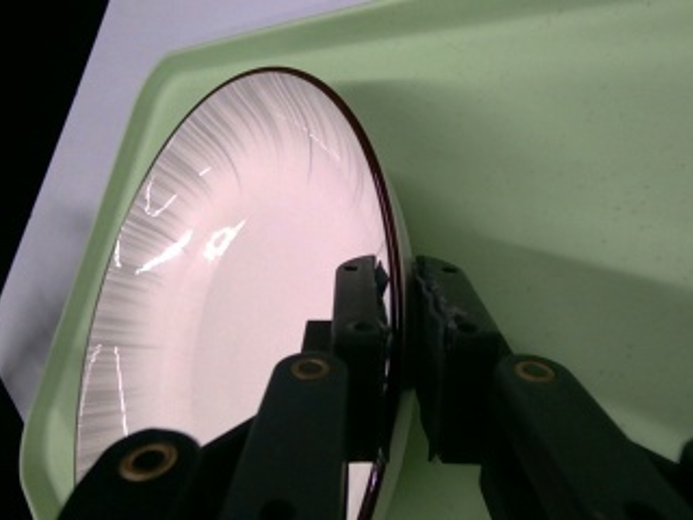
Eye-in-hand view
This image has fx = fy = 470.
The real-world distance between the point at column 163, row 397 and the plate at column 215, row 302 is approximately 4.6 cm.
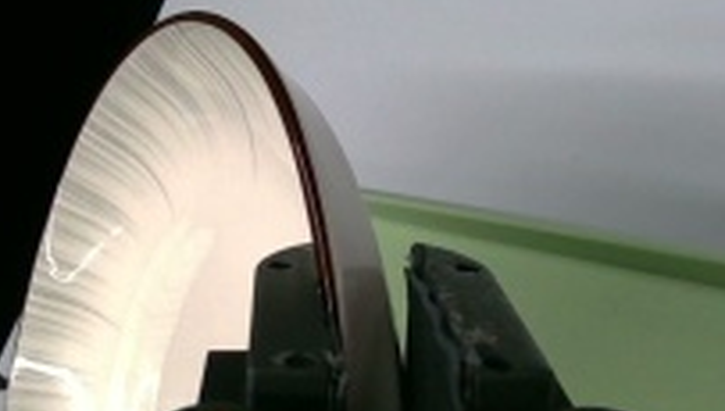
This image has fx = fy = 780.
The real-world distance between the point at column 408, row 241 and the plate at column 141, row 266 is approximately 15.1 cm.
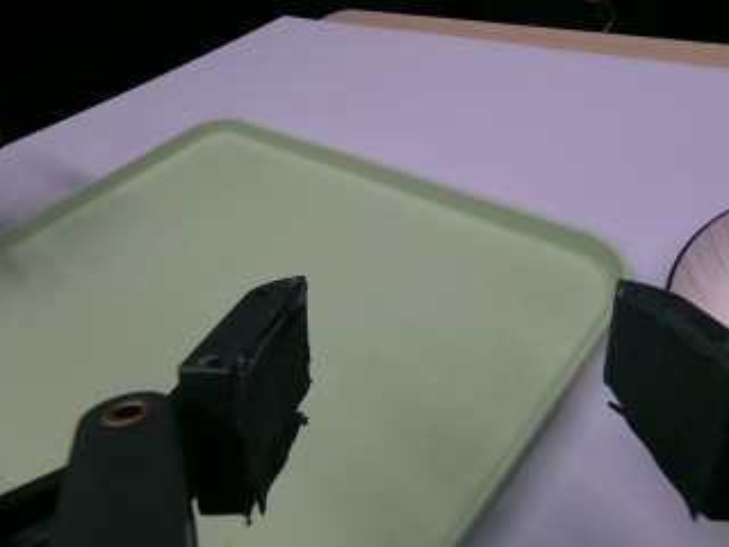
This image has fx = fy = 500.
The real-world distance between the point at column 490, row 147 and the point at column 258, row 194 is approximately 16.5 cm.
